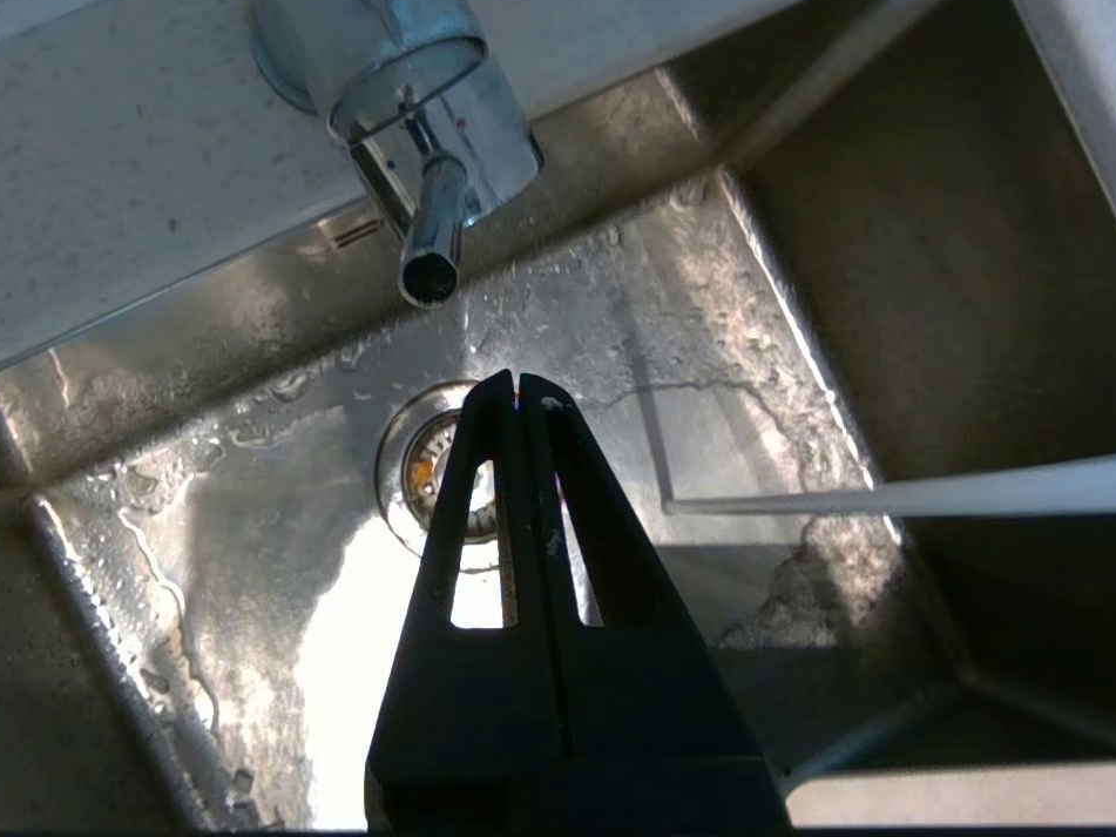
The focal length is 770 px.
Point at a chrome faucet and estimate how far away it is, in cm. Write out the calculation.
Pixel: (374, 58)
Edges: (345, 148), (490, 56)
Size in the image = √((490 - 345)² + (148 - 56)²) = 172 px
True size ≈ 4.0 cm
Depth = focal length × true size / size in the image = 770 × 4.0 / 172 = 17.9 cm
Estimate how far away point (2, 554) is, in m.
0.389
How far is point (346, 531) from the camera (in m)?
0.435
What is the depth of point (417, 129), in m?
0.176
